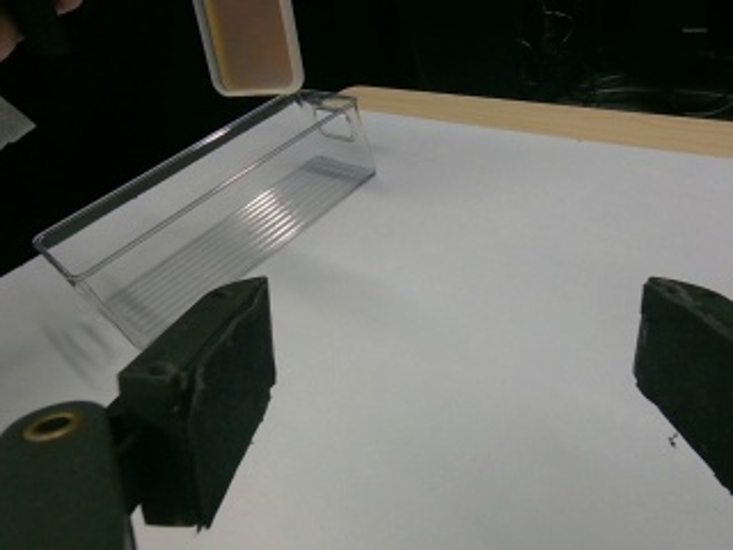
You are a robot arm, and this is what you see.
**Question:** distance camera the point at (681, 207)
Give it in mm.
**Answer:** I'd estimate 317 mm.

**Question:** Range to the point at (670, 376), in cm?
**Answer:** Roughly 8.3 cm.

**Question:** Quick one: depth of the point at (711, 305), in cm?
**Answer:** About 7.7 cm.

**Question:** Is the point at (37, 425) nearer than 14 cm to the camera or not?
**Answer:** Yes

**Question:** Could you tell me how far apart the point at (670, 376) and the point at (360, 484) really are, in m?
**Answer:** Close to 0.188 m.

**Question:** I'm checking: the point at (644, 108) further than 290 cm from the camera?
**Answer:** No

